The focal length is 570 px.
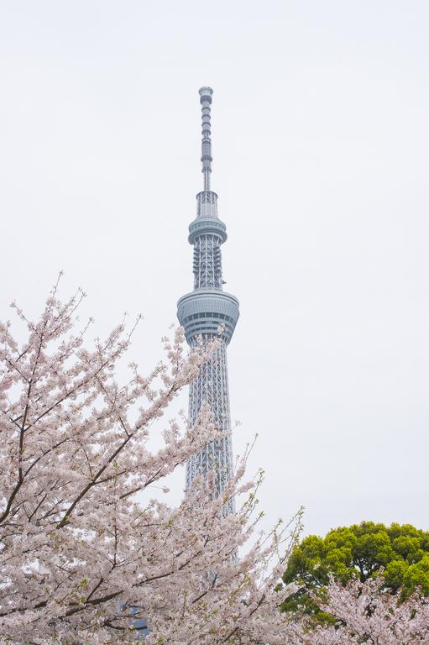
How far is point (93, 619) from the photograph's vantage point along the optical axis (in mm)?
6242

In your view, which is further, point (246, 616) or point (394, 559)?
point (394, 559)

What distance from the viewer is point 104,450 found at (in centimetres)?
675

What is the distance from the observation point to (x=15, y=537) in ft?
18.9

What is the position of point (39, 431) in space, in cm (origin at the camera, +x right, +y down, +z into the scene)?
(-188, 116, 614)

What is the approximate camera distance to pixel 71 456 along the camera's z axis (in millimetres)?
6867

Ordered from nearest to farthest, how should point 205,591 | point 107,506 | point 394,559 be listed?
point 107,506, point 205,591, point 394,559

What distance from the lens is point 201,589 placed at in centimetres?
735

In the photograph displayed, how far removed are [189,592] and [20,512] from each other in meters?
2.11

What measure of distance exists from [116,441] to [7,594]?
78.9 inches

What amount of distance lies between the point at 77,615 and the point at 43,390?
2407 millimetres

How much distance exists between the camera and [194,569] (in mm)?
6406

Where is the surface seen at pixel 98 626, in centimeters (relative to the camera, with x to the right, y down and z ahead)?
(-119, 312, 590)

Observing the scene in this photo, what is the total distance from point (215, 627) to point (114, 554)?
162cm

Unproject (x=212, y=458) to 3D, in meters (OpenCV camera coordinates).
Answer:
(-0.02, 1.80, 7.64)

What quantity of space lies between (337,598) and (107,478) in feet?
32.4

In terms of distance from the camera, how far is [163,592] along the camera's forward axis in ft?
20.9

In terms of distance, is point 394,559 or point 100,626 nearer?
point 100,626

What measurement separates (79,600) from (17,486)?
4.30 feet

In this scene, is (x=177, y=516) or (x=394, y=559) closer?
(x=177, y=516)

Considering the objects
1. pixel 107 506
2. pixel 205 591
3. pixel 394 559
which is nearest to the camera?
pixel 107 506

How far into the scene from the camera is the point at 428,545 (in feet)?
70.4

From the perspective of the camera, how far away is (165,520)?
6500mm
